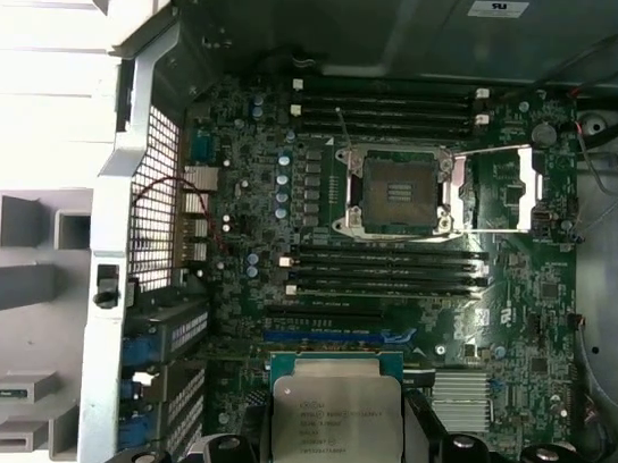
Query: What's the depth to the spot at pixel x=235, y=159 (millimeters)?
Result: 355 millimeters
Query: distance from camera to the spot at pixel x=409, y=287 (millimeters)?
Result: 346 millimeters
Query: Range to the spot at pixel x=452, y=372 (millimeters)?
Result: 342 millimeters
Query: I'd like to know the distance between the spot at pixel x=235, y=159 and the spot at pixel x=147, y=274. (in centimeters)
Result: 12.3 centimeters
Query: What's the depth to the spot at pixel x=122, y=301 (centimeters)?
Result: 20.3 centimeters
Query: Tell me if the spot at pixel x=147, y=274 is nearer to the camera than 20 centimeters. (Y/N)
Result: N
